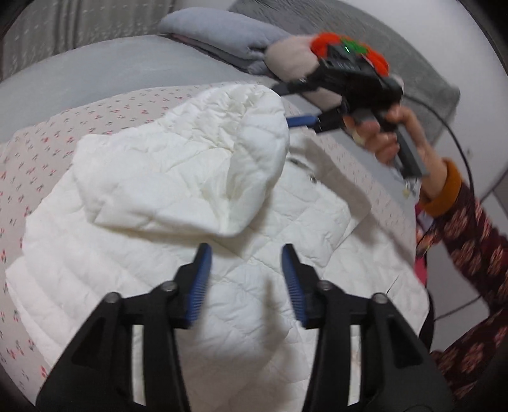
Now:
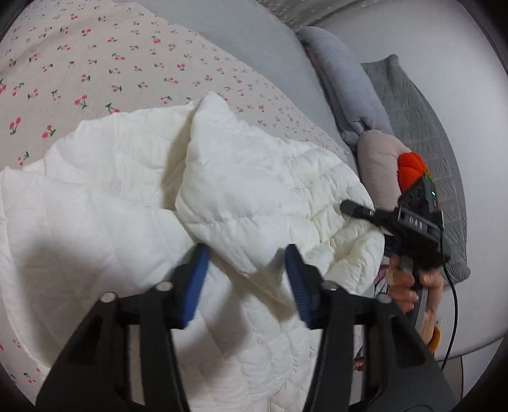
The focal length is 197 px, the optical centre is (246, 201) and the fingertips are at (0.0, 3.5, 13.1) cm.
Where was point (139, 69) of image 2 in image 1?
[46, 166]
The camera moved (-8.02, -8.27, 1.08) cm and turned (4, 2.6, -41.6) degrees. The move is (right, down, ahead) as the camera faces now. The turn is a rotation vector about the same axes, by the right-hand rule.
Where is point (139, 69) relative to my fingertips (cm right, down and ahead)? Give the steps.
Same point in image 1: (46, 166)
Lens distortion: too large to triangulate
Depth by eye ≈ 15.6 cm
Right of the camera ≈ -11.9 cm
Down from the camera ≈ -14.5 cm
Offset = (right, down, depth) - fingertips = (-11.9, -14.5, 15.6) - (0.0, 3.5, 13.1) = (-11.9, -18.0, 2.5) cm
Between the fingers? no
